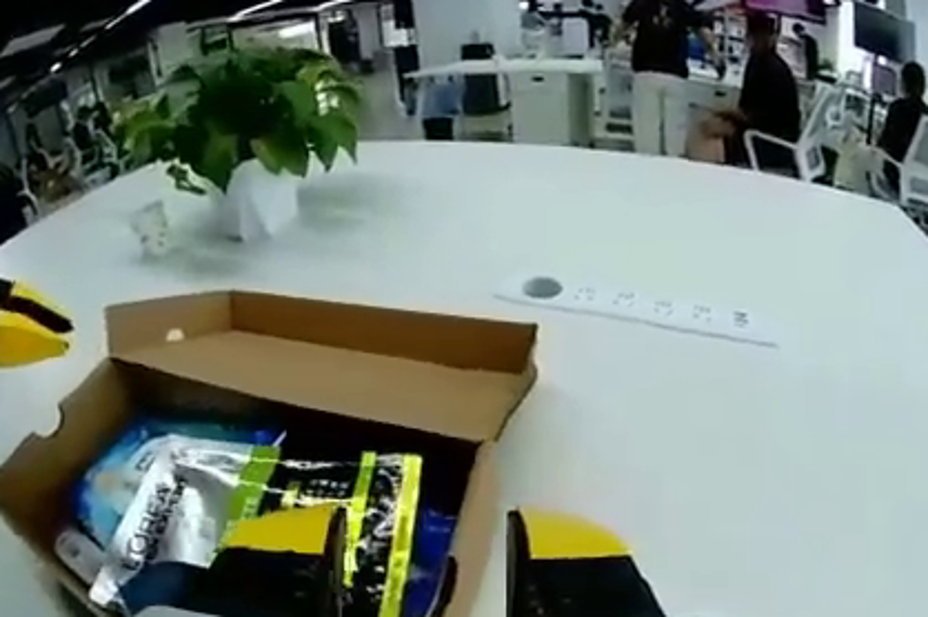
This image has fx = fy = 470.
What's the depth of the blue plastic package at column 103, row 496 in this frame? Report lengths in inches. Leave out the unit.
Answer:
9.7
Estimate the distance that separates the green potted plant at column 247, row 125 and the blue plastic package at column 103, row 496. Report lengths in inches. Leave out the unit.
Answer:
18.9
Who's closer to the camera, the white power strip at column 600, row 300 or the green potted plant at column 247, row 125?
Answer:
white power strip
